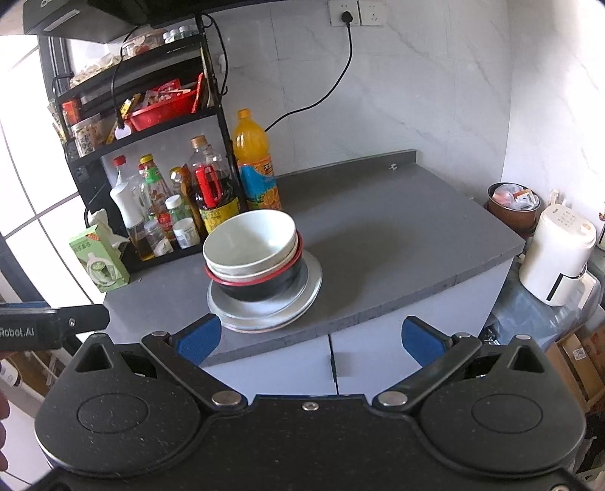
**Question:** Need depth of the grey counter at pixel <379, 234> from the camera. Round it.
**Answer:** roughly 61 centimetres

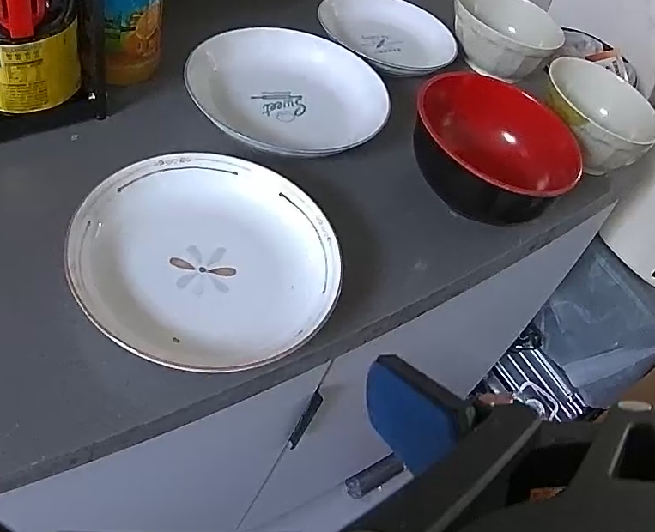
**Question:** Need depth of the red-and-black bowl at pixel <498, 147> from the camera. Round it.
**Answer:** roughly 63 centimetres

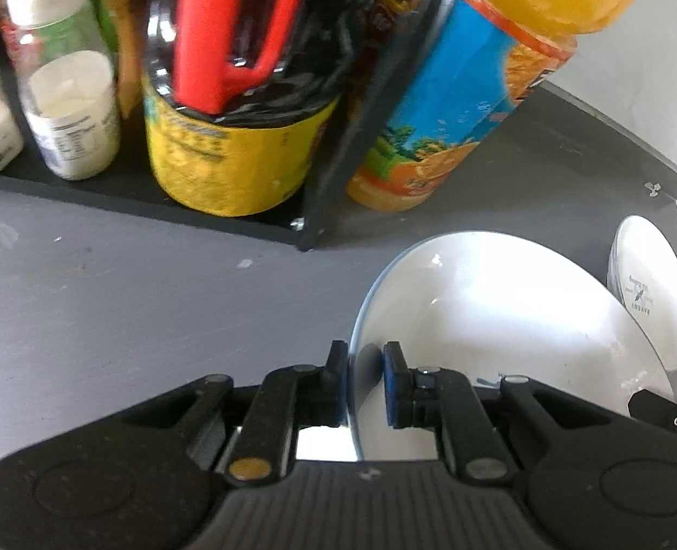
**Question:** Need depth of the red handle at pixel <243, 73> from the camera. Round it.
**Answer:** roughly 14 centimetres

